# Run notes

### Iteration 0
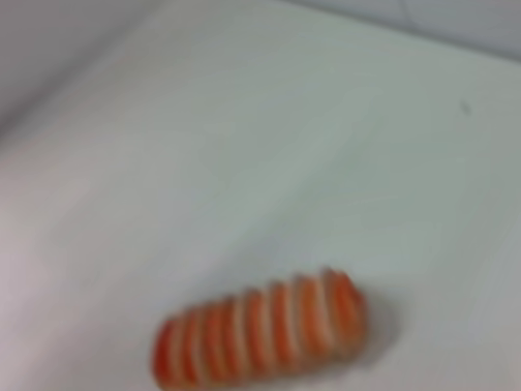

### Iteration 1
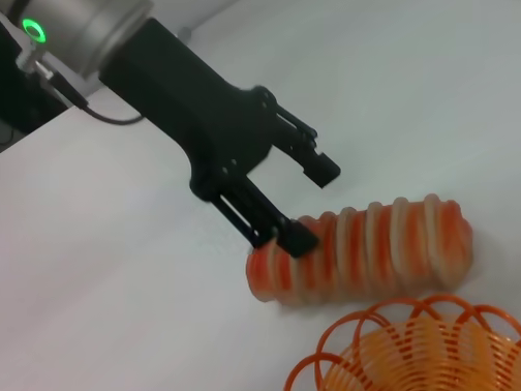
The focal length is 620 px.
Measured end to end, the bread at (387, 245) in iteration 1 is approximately 13.8 cm.
